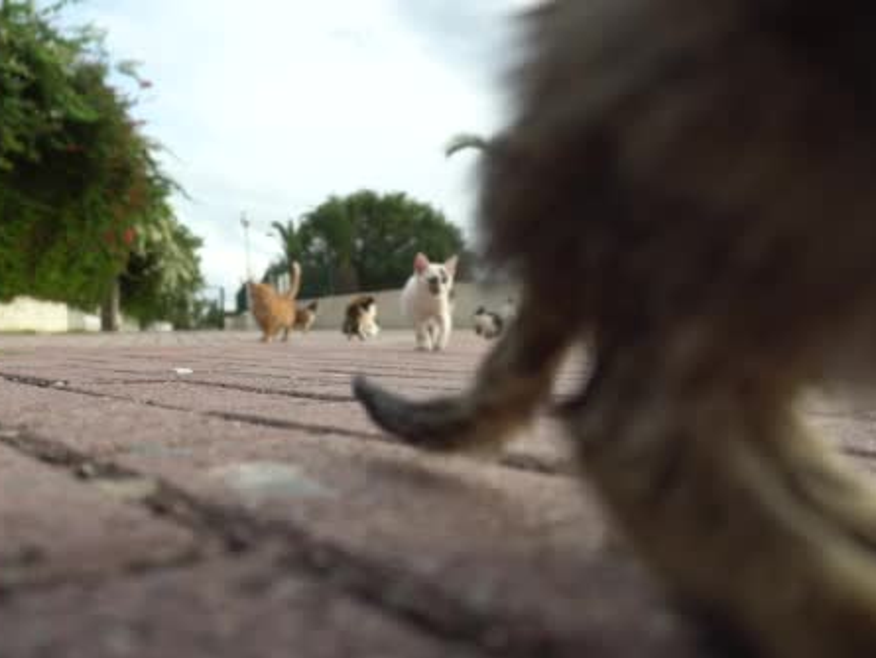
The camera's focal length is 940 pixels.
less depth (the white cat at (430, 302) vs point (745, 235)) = point (745, 235)
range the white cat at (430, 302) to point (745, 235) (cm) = 197.4
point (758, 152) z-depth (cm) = 86.3
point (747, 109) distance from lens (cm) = 86.4
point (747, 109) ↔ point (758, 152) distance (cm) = 4.1
